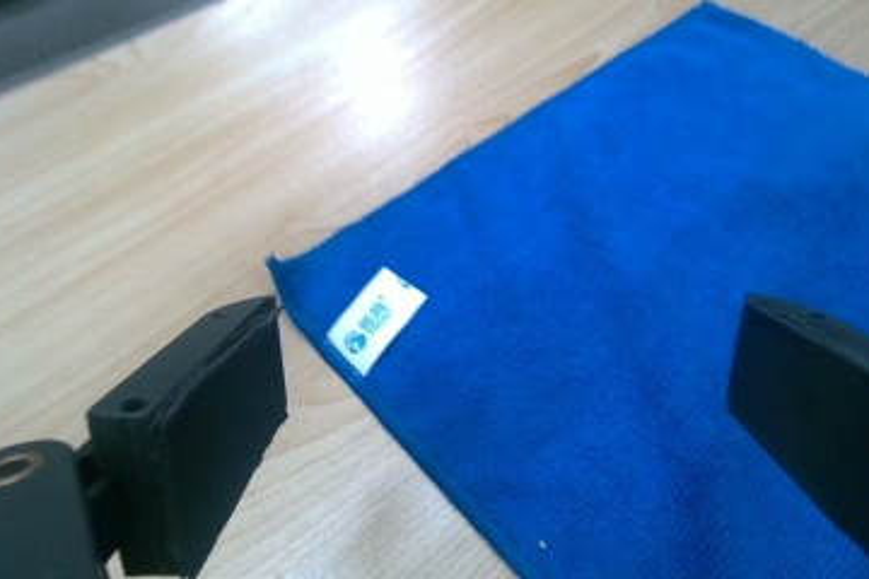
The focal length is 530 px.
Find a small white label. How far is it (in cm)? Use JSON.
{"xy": [387, 305], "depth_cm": 19.4}
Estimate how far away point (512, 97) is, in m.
0.258
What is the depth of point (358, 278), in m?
0.200
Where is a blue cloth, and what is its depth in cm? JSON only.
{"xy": [727, 172], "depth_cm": 23.0}
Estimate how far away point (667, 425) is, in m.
0.169
